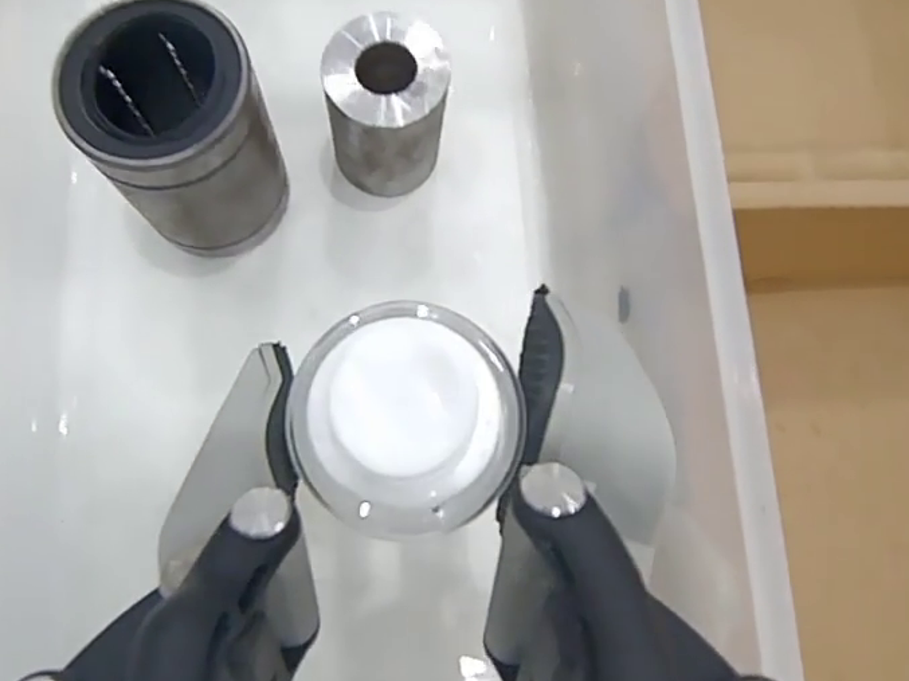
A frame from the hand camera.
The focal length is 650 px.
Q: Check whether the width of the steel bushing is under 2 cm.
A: No
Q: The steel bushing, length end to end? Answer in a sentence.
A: Tip to tip, the steel bushing measures about 5.9 cm.
